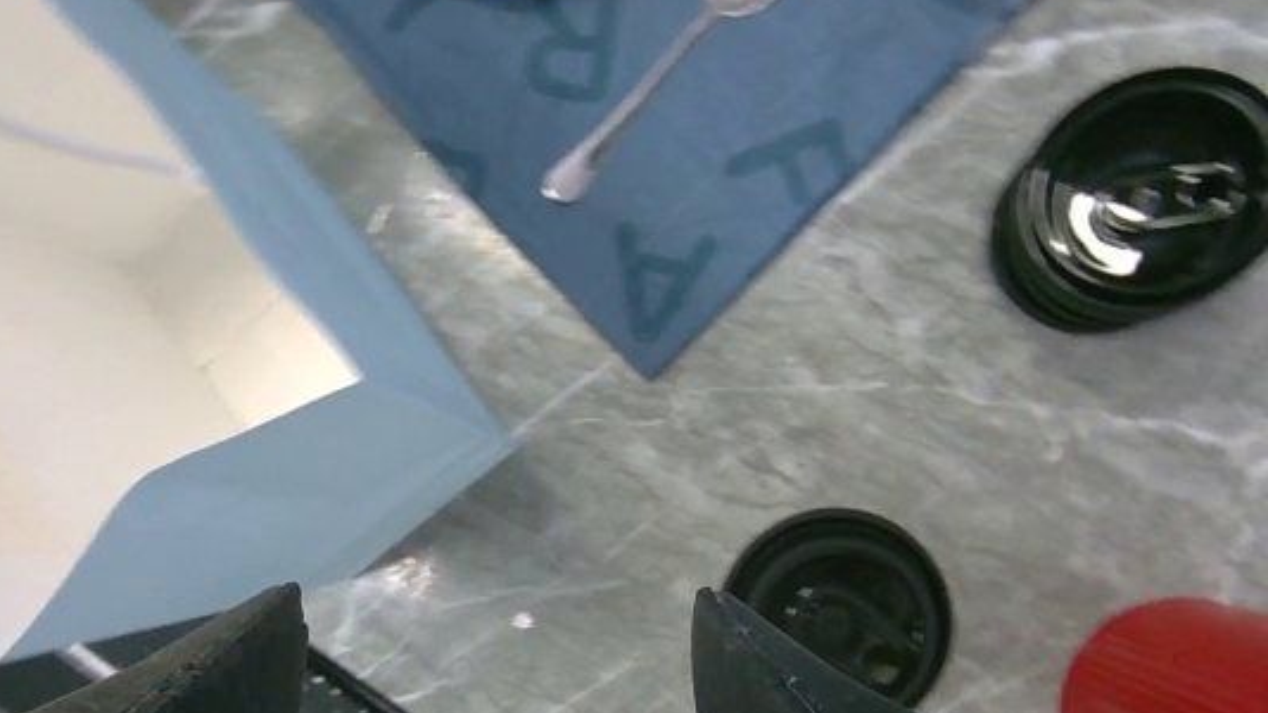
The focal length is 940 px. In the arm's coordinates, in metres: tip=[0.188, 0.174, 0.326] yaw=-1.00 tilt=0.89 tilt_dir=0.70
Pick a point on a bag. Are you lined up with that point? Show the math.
Bag: at (110, 364)
Spot straight below the gripper: (624, 540)
Error right in the image ≈ -0.200 m
Error up in the image ≈ 0.074 m
Image right, in the arm's axes = (cos(yaw), sin(yaw)) = (cos(-1.00), sin(-1.00)) = (0.540, -0.841)
Image up, in the arm's axes = (-sin(yaw), cos(yaw)) = (0.841, 0.540)
Move = error right × image right + error up × image up = -0.200 × (0.540, -0.841) + 0.074 × (0.841, 0.540) = (-0.046, 0.208) m
Target = tip + move = (0.188, 0.174) + (-0.046, 0.208) = (0.142, 0.382) m
Distance to move = √((-0.046)² + 0.208²) = 0.213 m
Lined up (within 0.02 m)? 0.213 ≥ 0.02, so no
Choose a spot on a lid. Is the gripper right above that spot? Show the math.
Lid: at (837, 578)
Spot straight below the gripper: (624, 540)
Error right in the image ≈ 0.086 m
Error up in the image ≈ -0.010 m
Image right, in the arm's axes = (cos(yaw), sin(yaw)) = (cos(-1.00), sin(-1.00)) = (0.540, -0.841)
Image up, in the arm's axes = (-sin(yaw), cos(yaw)) = (0.841, 0.540)
Move = error right × image right + error up × image up = 0.086 × (0.540, -0.841) + (-0.010) × (0.841, 0.540) = (0.038, -0.078) m
Target = tip + move = (0.188, 0.174) + (0.038, -0.078) = (0.226, 0.096) m
Distance to move = √(0.038² + (-0.078)²) = 0.087 m
Lined up (within 0.02 m)? 0.087 ≥ 0.02, so no
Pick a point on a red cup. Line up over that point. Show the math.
Red cup: at (1164, 690)
Spot straight below the gripper: (624, 540)
Error right in the image ≈ 0.214 m
Error up in the image ≈ -0.054 m
Image right, in the arm's axes = (cos(yaw), sin(yaw)) = (cos(-1.00), sin(-1.00)) = (0.540, -0.841)
Image up, in the arm's axes = (-sin(yaw), cos(yaw)) = (0.841, 0.540)
Move = error right × image right + error up × image up = 0.214 × (0.540, -0.841) + (-0.054) × (0.841, 0.540) = (0.070, -0.209) m
Target = tip + move = (0.188, 0.174) + (0.070, -0.209) = (0.258, -0.035) m
Distance to move = √(0.070² + (-0.209)²) = 0.220 m
Lined up already (within 0.02 m)? 0.220 ≥ 0.02, so no
